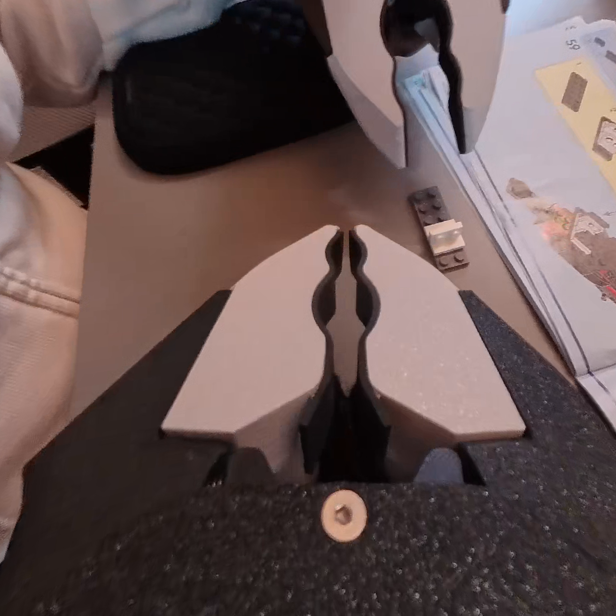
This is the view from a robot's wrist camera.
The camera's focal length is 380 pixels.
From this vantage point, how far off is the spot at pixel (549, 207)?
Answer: 17.8 centimeters.
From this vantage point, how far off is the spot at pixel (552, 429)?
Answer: 6.4 centimeters.
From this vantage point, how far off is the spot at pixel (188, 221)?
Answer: 22.4 centimeters.
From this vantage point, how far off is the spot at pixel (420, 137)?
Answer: 20.7 centimeters.
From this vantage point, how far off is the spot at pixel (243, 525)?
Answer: 5.5 centimeters.
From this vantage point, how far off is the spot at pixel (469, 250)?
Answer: 18.3 centimeters.
